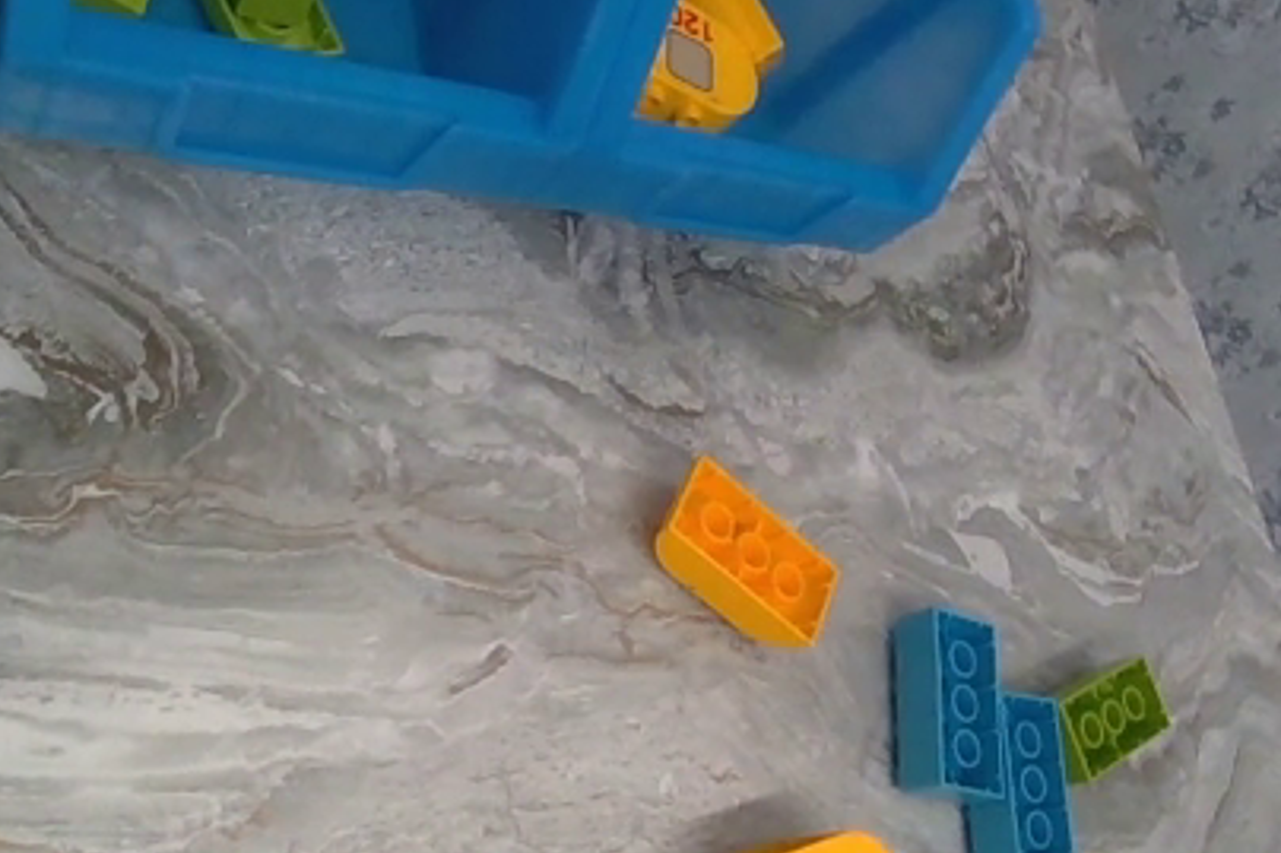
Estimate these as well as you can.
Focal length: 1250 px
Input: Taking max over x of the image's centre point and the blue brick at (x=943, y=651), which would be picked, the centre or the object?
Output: the object
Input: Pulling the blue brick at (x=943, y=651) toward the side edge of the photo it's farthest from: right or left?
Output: left
